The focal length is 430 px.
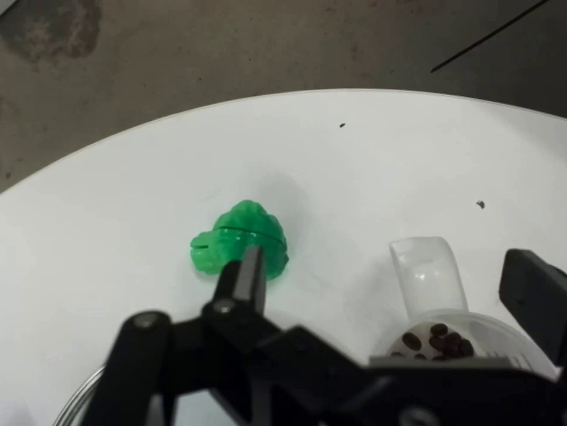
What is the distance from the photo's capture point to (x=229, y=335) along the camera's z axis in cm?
10.5

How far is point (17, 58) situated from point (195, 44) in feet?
1.779

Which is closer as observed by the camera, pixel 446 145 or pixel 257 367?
pixel 257 367

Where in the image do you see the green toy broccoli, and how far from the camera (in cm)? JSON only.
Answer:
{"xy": [244, 233], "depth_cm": 25.5}

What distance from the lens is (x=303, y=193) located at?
1.020 feet

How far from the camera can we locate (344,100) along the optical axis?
319 millimetres

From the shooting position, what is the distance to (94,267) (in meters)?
0.327

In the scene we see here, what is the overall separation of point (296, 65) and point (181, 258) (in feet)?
2.825

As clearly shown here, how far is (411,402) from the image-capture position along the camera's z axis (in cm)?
7.5

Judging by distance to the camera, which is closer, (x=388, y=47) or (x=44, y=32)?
(x=388, y=47)

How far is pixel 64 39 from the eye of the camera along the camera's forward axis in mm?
1246

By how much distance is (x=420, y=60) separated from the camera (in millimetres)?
1011

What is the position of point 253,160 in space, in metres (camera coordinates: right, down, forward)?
(-0.022, -0.039, 0.323)

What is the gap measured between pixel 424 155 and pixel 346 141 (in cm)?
5.5

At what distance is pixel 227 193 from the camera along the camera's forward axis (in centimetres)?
32.1

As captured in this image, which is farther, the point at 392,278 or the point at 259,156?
the point at 259,156

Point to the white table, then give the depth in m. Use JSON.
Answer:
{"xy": [129, 219], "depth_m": 0.331}

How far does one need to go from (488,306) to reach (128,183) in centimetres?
27.1

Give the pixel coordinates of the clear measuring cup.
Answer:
[433, 293]

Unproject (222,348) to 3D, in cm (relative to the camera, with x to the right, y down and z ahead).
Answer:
(-1.5, 3.4, 10.8)
